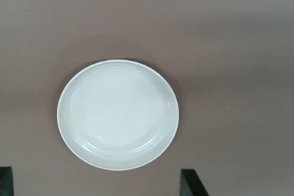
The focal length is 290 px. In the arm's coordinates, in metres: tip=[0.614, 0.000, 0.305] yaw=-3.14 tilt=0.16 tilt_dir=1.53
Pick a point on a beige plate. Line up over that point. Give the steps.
Beige plate: at (117, 115)
Spot straight below the gripper: (110, 56)
Offset right in the picture ≈ 0.012 m
Offset up in the picture ≈ -0.102 m
Picture right, in the arm's axes = (cos(yaw), sin(yaw)) = (cos(-3.14), sin(-3.14)) = (-1.000, -0.002)
Picture up, in the arm's axes = (-sin(yaw), cos(yaw)) = (0.002, -1.000)
Move = offset right · picture right + offset up · picture up = 0.012 · (-1.000, -0.002) + (-0.102) · (0.002, -1.000) = (-0.012, 0.102) m
New position = tip + move = (0.614, 0.000) + (-0.012, 0.102) = (0.602, 0.102) m
Distance to move = √((-0.012)² + 0.102²) = 0.103 m
Lined up before the move (within 0.02 m)? 0.103 ≥ 0.02, so no
